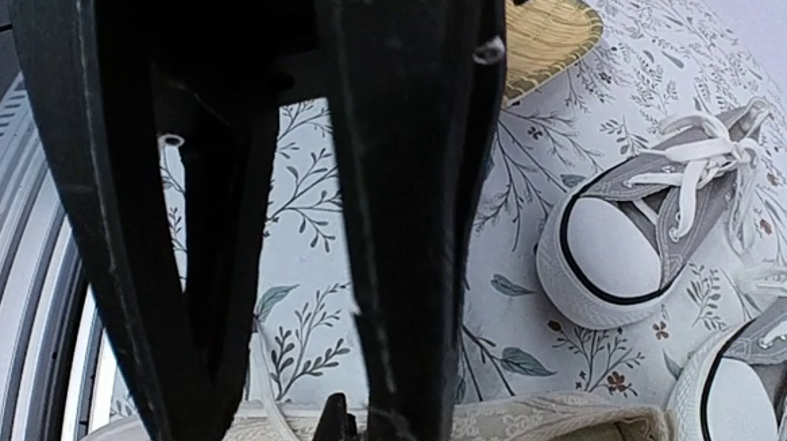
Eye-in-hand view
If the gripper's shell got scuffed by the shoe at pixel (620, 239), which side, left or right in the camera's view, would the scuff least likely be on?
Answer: left
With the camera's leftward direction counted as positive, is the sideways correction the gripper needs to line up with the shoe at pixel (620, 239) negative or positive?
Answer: negative
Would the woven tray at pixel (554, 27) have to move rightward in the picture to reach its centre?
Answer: no
